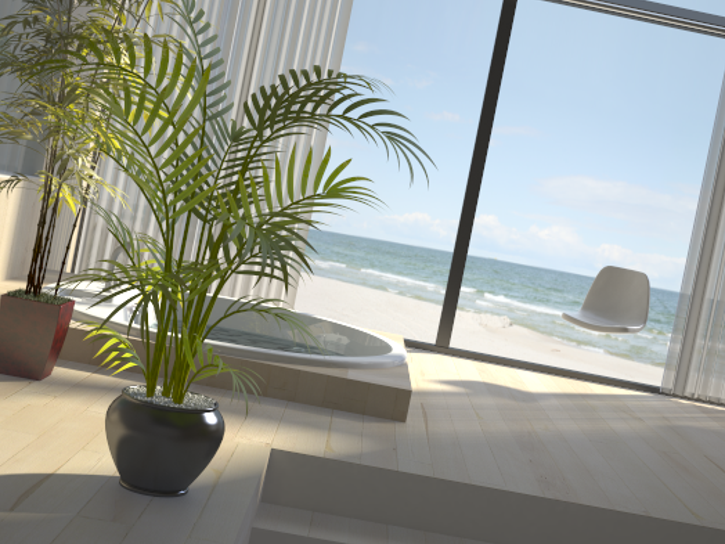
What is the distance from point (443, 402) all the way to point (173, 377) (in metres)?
2.27

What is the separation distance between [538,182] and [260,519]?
1369 centimetres

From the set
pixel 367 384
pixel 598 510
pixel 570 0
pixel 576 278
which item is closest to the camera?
pixel 598 510

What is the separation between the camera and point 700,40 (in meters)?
16.5

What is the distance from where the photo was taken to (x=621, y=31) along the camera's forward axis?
16684mm

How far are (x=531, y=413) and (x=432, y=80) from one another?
1195 cm

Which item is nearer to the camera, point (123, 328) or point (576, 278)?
point (123, 328)

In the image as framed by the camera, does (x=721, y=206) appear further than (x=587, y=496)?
Yes

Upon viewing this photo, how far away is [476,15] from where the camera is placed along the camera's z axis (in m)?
16.8

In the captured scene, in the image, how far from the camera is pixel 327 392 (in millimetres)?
4660

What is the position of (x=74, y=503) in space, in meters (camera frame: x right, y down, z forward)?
(-0.67, 0.54, 2.95)

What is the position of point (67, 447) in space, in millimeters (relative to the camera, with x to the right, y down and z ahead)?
(-802, 478, 3434)

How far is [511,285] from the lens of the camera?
1706 centimetres

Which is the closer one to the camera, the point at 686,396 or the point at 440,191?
the point at 686,396

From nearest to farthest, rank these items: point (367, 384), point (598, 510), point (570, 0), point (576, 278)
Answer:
point (598, 510) → point (367, 384) → point (570, 0) → point (576, 278)

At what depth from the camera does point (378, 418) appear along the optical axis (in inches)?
183

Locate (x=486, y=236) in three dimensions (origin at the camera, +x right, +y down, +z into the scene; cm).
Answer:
(173, -50, 1705)

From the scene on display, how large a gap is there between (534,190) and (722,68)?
3078 millimetres

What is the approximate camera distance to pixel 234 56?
21.8ft

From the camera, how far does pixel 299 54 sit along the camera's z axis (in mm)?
6658

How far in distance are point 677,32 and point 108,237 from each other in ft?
38.7

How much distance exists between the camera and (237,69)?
661 centimetres

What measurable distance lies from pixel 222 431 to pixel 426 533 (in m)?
0.98
